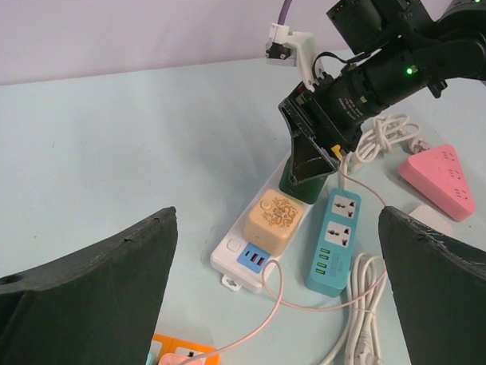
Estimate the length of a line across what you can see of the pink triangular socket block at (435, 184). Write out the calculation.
Physical span ≈ 11.1 cm
Opposite edges: (423, 151), (446, 213)
Apparent span = sqrt((446 - 423)^2 + (213 - 151)^2) = 66 px
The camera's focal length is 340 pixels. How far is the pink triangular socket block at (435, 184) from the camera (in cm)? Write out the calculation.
Depth = focal length * physical span / apparent span = 340 * 11.1 / 66 = 57.2 cm
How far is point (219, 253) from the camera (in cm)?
44.0
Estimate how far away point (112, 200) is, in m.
0.500
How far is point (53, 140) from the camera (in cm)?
55.1
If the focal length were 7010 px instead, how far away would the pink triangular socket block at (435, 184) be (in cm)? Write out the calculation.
Depth = focal length * physical span / apparent span = 7010 * 11.1 / 66 = 1179.0 cm
